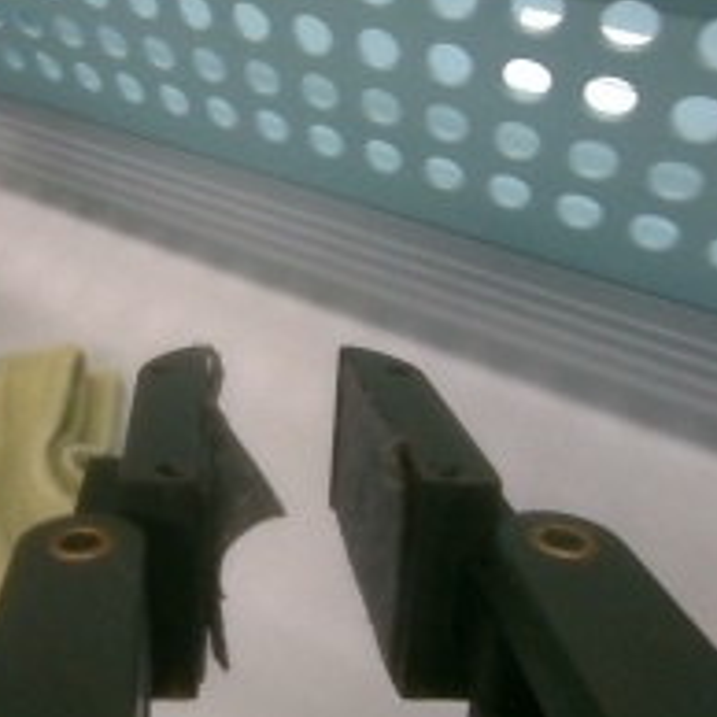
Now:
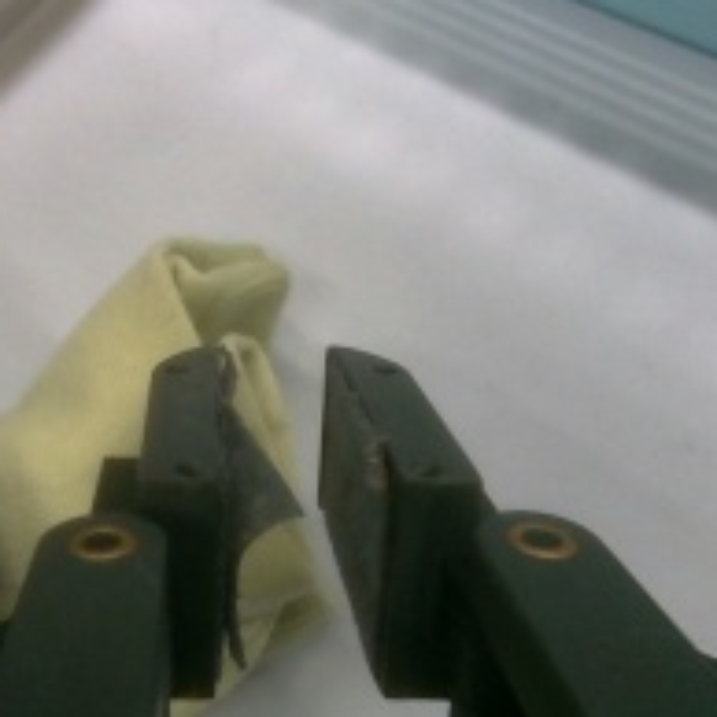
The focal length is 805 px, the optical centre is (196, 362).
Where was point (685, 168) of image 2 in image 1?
[184, 237]
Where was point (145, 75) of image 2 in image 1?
out of view
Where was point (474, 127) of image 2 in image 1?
[54, 231]
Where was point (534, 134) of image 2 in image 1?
[91, 230]
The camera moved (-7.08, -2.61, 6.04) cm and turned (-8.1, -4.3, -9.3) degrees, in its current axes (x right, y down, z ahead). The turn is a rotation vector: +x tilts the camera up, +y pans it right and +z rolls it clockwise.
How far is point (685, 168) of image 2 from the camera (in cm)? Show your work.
In image 1: (184, 237)
Lens distortion: small
Corrected for the turn = (184, 237) rotated by (8.1, 4.3, 9.3) degrees = (275, 122)
Parallax in x = 275 - 685 = -410 px
Pixels from centre = 275 - 196 = 79 px
Depth = (focal length · move right - pixels from centre · move ahead) / parallax = (805 · (-7.08) - 79 · 6.04) / (-410) = (-5699.4 - 477.16) / (-410) = -6176.56 / (-410) = 15.1 cm
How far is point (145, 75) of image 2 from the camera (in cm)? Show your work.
In image 1: out of view, so can't triangulate
Depth ≈ 18.5 cm
